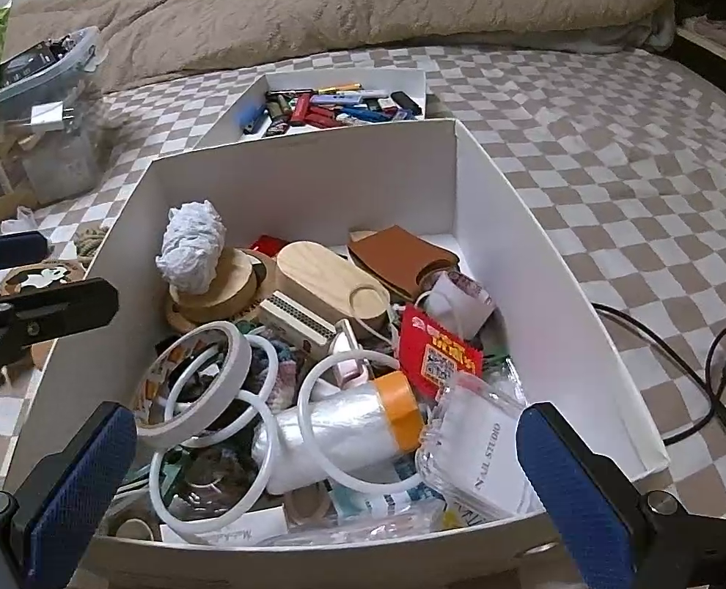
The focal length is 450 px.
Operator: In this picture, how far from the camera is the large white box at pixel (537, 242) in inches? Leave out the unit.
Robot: 9.3
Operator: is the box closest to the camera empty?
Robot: No, it's full of stuff
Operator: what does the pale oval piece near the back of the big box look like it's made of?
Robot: Light-coloured wood
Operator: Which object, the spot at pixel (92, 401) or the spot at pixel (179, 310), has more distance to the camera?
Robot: spot at pixel (179, 310)
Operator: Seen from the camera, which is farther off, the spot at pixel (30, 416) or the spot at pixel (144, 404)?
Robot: spot at pixel (144, 404)
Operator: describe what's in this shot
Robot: A gripper's blue-padded fingers hover over an open white box of mixed odds and ends on a checkered cloth, with a second box of small items behind it.
